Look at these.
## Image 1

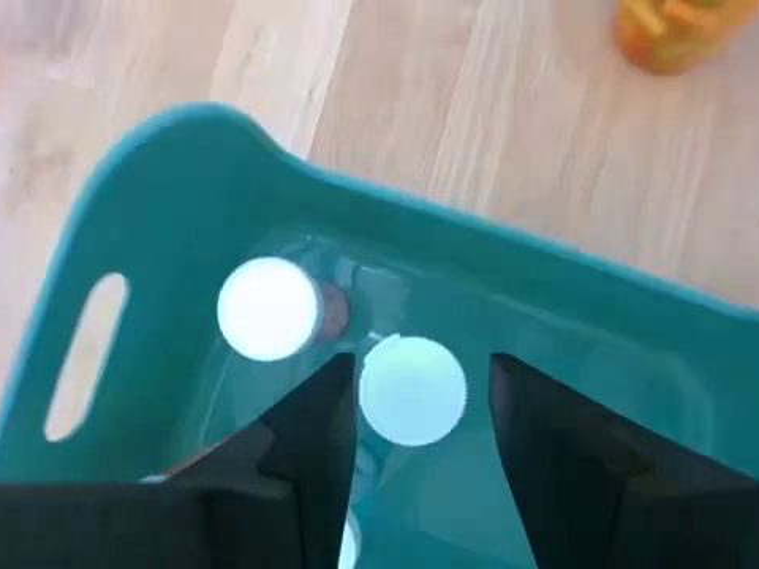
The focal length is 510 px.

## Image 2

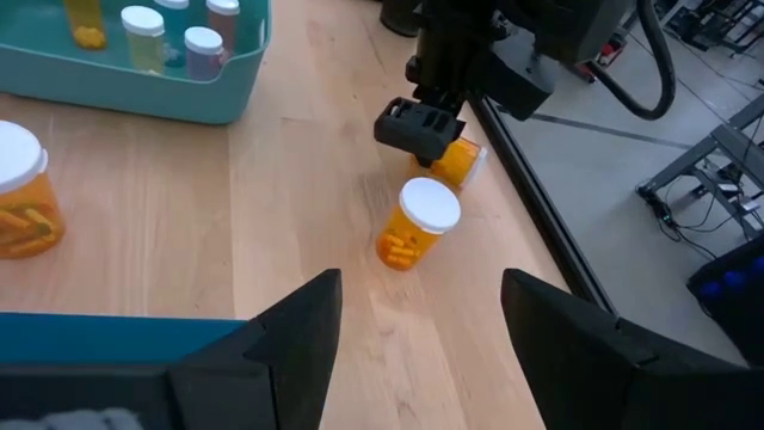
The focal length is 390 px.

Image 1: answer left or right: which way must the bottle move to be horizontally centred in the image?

Left

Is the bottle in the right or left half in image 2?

Left

